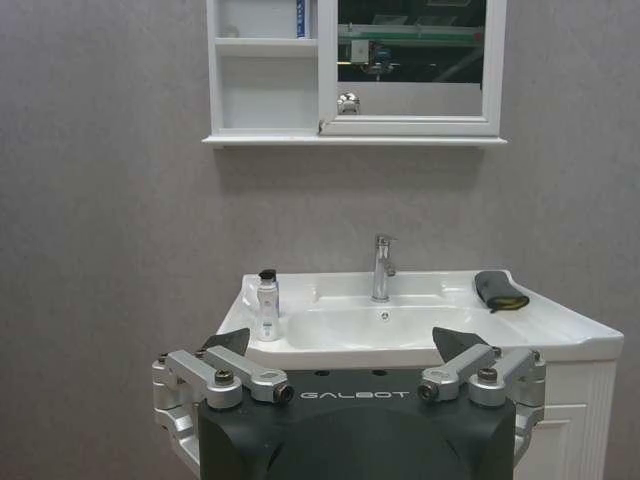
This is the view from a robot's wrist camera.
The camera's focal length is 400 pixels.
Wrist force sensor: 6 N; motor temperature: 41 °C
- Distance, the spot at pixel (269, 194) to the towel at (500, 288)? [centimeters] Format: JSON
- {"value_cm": 67.1}
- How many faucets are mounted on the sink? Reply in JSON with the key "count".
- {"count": 1}
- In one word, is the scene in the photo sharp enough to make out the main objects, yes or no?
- Yes
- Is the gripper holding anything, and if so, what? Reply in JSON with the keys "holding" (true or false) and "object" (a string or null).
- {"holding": false, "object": null}
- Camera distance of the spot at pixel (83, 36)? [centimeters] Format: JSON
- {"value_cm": 101.2}
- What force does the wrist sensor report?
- The wrist sensor reports a force of 6 N.
